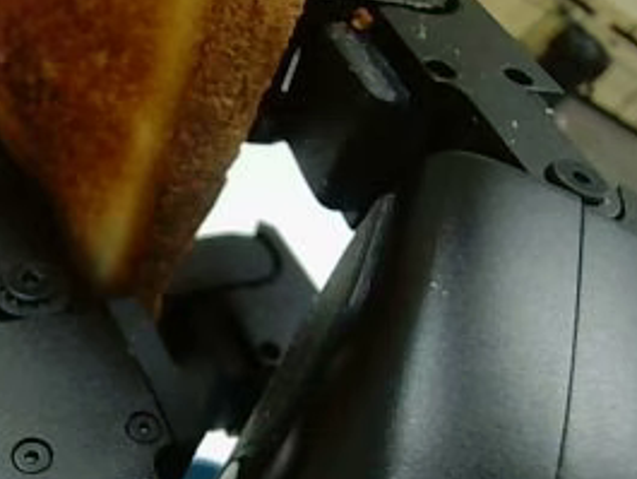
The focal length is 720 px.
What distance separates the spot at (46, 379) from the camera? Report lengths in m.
The camera is 0.068 metres from the spot at (46, 379).
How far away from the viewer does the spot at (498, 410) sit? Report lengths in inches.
Looks like 2.4 inches.
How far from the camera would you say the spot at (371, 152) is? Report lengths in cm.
About 9.9 centimetres from the camera.
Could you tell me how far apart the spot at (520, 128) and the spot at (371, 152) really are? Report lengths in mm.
Around 18 millimetres.
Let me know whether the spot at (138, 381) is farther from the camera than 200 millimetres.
no
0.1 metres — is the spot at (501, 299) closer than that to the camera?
yes
